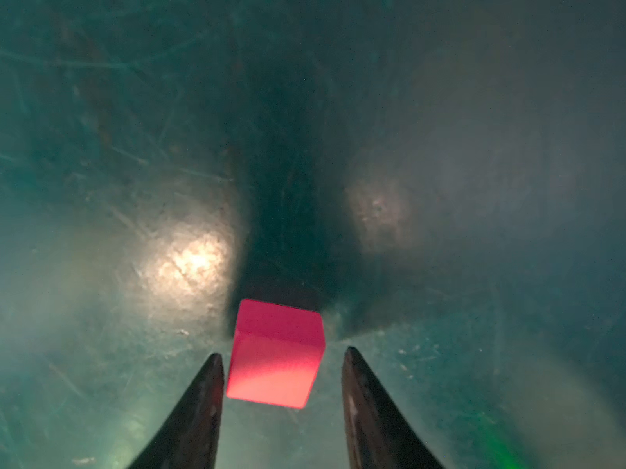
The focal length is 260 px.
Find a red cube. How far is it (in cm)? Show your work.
Pixel: (278, 342)
Endpoints: (233, 347), (320, 362)
Size in pixels = sqrt((320 - 233)^2 + (362 - 347)^2) = 88 px
Real size: about 2.9 cm
Depth = focal length * real size / size in pixels = 260 * 2.9 / 88 = 8.6 cm
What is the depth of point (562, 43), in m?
0.065
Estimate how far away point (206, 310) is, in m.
0.100
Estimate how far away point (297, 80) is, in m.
0.069
